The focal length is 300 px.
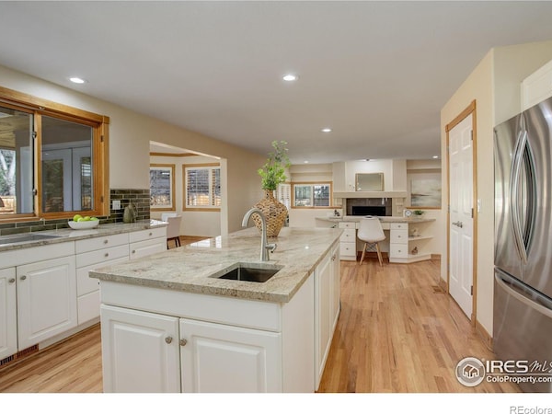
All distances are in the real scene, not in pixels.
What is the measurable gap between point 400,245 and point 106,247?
4.76 meters

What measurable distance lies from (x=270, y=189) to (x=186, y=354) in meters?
1.50

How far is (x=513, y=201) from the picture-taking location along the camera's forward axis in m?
1.81

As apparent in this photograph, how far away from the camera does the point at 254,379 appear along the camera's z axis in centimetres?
117

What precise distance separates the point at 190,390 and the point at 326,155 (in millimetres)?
6559

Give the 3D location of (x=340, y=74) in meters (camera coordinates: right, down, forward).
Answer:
(0.57, -1.16, 2.63)

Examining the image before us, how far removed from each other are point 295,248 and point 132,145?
2.73 metres

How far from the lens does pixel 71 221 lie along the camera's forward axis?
2.91 metres

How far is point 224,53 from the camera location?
2259mm

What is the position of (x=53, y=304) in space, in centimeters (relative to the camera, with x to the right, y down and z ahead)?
(-173, 76, 232)

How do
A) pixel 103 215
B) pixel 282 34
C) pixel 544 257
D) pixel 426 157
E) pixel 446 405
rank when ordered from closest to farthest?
pixel 446 405
pixel 544 257
pixel 282 34
pixel 103 215
pixel 426 157

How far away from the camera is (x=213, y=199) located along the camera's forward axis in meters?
8.16

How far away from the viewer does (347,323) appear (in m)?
2.84

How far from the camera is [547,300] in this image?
1.54 meters

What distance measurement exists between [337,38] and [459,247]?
2370 millimetres

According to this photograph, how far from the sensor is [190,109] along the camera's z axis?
3621 mm

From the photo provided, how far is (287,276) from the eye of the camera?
134 cm

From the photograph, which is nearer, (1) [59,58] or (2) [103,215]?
(1) [59,58]

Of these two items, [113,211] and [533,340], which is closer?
[533,340]

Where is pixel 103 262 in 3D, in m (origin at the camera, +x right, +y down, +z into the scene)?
(-1.56, 0.50, 2.70)

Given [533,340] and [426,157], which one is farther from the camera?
[426,157]

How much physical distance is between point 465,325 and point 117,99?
4.14 m

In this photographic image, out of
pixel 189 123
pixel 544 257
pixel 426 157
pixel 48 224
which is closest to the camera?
pixel 544 257
